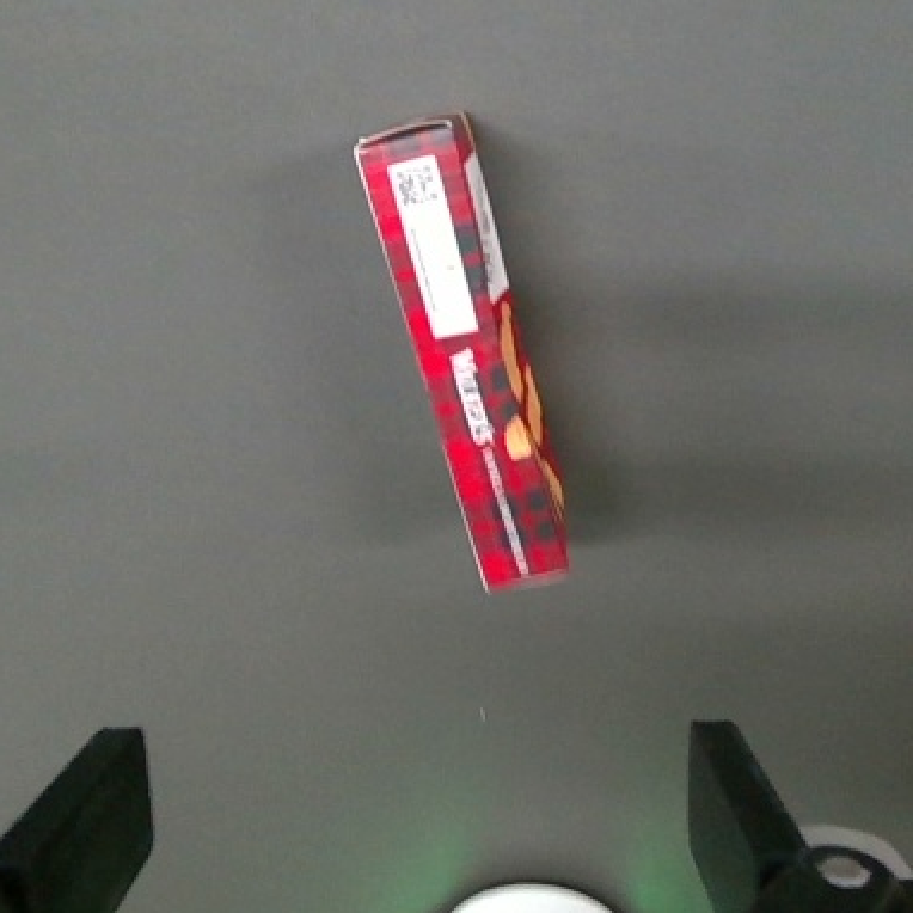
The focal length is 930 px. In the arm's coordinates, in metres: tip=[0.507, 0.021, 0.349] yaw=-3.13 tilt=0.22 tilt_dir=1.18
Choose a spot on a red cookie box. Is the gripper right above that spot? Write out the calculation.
Red cookie box: pixel (467, 350)
Spot straight below the gripper: (499, 339)
Gap right in the image ~ -0.014 m
Gap up in the image ~ -0.004 m
Image right, in the arm's axes = (cos(yaw), sin(yaw)) = (cos(-3.13), sin(-3.13)) = (-1.000, -0.012)
Image up, in the arm's axes = (-sin(yaw), cos(yaw)) = (0.012, -1.000)
Move = gap right * image right + gap up * image up = -0.014 * (-1.000, -0.012) + (-0.004) * (0.012, -1.000) = (0.014, 0.004) m
New position = tip + move = (0.507, 0.021) + (0.014, 0.004) = (0.521, 0.025) m
Length of the move = sqrt(0.014**2 + 0.004**2) = 0.015 m
Lined up (within 0.02 m)? 0.015 < 0.02, so yes
